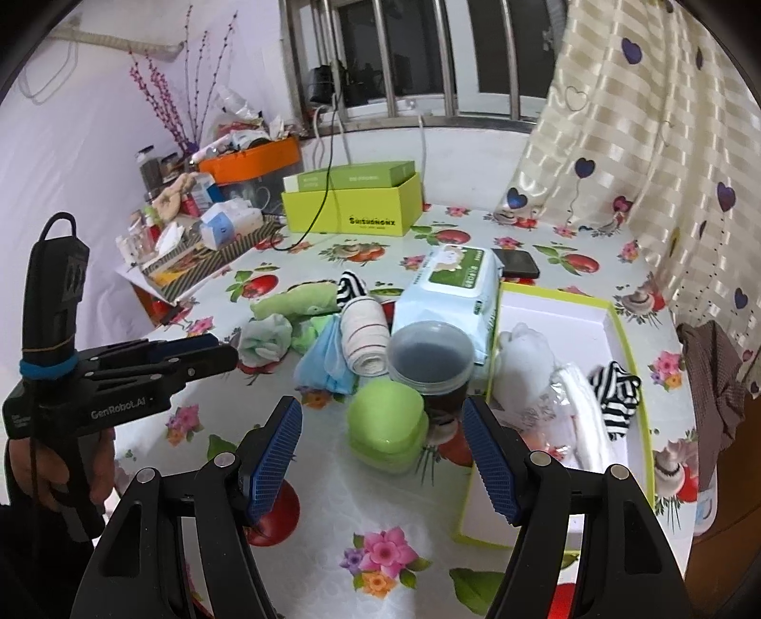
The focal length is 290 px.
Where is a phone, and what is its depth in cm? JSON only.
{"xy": [519, 263], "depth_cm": 40.7}
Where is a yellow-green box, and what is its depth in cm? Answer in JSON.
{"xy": [386, 211], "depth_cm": 50.8}
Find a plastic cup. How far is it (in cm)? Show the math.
Pixel: (432, 355)
Edge pixels: (388, 360), (469, 380)
Apparent size = √((469 - 388)² + (380 - 360)²) = 83 px
Actual size ≈ 6.3 cm
Depth = focal length · actual size / apparent size = 290 · 6.3 / 83 = 22.0 cm
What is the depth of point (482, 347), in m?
0.254
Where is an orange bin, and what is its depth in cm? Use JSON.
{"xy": [249, 164], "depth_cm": 58.4}
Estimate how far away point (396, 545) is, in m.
0.163
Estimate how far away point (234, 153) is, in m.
0.566
